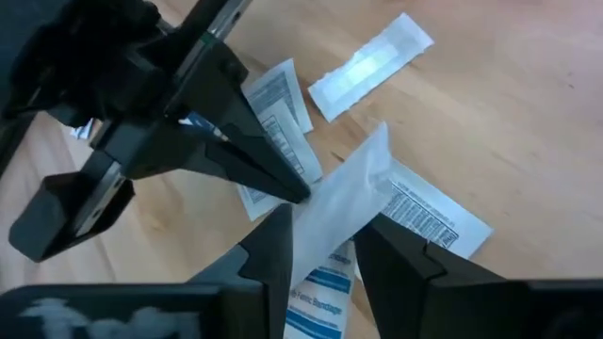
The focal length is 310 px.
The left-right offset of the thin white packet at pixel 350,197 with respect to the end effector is 0.5in right.
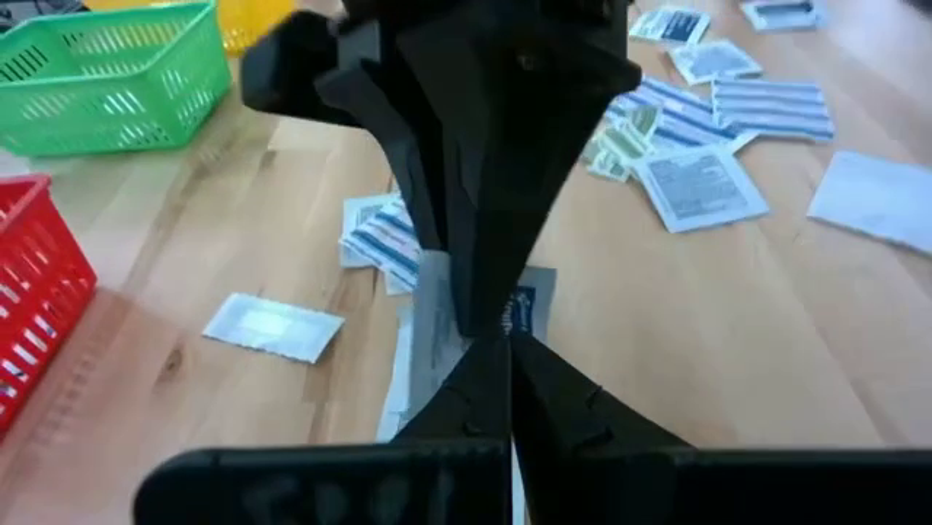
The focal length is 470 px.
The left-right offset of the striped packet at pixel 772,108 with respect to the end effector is 6.4in right.
